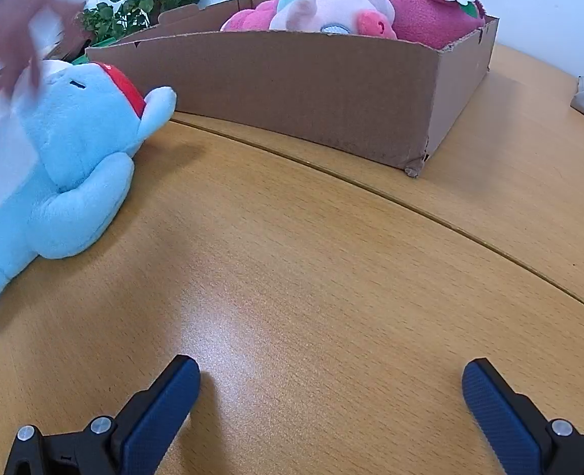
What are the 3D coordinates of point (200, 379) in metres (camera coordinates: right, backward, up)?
(-0.037, -0.109, -0.054)

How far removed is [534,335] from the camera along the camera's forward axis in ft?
0.338

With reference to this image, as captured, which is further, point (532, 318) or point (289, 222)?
point (289, 222)

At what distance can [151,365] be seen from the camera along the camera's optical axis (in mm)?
116

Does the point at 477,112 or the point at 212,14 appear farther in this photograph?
the point at 212,14

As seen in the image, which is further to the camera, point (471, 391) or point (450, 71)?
point (450, 71)

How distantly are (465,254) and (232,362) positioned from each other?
0.119 metres

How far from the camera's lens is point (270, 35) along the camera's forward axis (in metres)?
0.159

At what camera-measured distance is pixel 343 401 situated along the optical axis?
3.94 inches

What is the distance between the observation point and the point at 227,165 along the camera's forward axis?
0.669 ft

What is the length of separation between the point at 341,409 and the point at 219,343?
5.5 cm

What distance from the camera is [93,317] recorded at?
5.29 inches

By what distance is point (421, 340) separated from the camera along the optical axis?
112mm

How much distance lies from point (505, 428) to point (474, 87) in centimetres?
31.0

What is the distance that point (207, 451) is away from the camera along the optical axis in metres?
0.091

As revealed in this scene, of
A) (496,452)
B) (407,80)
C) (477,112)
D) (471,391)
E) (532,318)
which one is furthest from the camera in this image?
(477,112)

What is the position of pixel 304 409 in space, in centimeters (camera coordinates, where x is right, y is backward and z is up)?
(0.3, -10.0, -6.1)

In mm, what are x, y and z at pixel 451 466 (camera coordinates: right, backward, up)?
(54, -77, -79)

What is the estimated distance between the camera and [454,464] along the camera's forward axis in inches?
3.03

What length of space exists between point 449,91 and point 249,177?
5.37 inches

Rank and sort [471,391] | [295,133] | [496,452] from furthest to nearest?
[295,133] → [471,391] → [496,452]

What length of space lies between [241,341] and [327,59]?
149mm

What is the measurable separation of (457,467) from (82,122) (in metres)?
0.252
